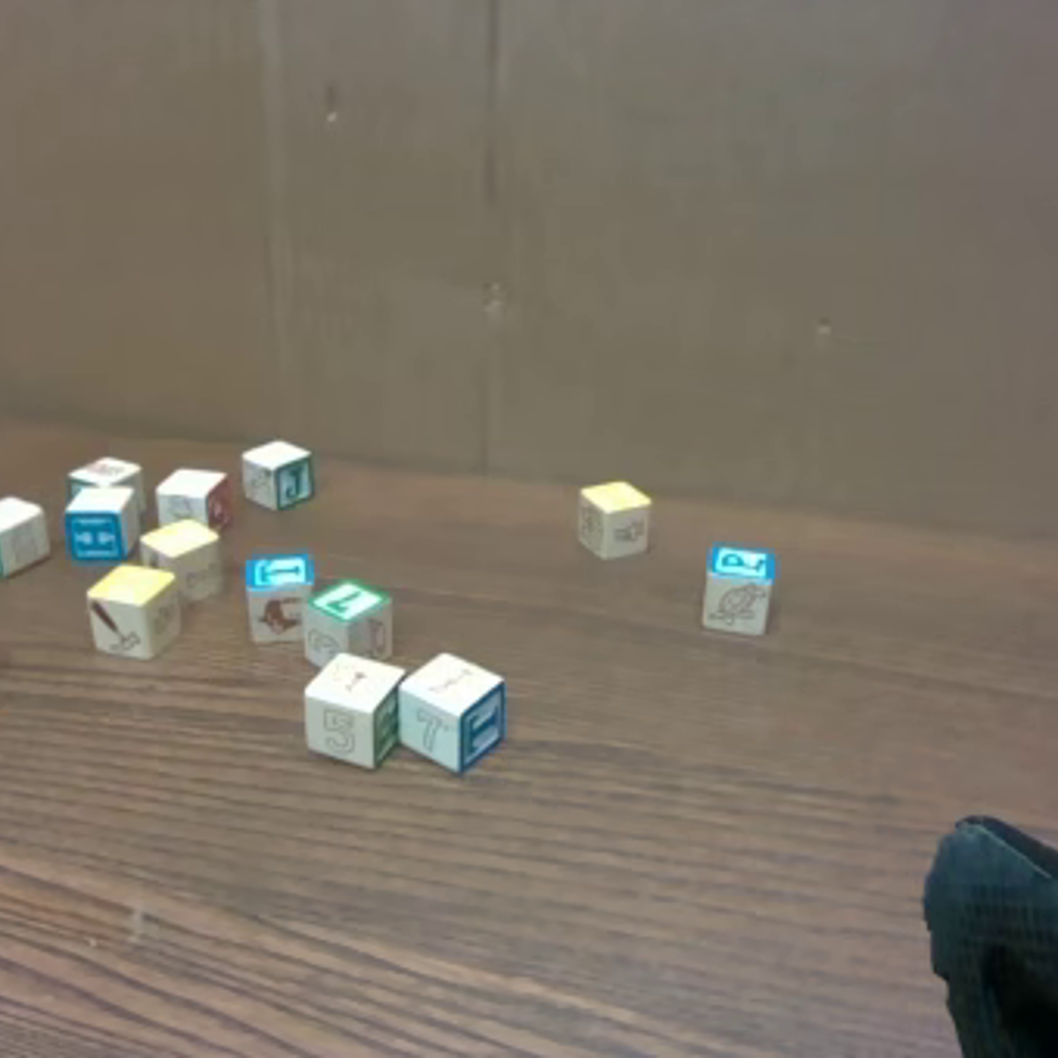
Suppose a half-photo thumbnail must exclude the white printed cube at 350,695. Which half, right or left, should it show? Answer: right
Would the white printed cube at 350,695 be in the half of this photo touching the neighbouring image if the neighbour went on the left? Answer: yes
